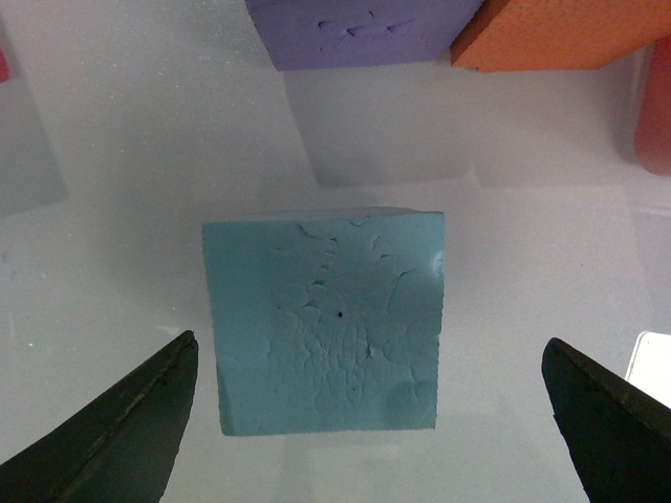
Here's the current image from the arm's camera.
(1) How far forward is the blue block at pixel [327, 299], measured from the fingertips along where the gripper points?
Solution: 11 millimeters
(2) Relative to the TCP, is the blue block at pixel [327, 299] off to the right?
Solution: nope
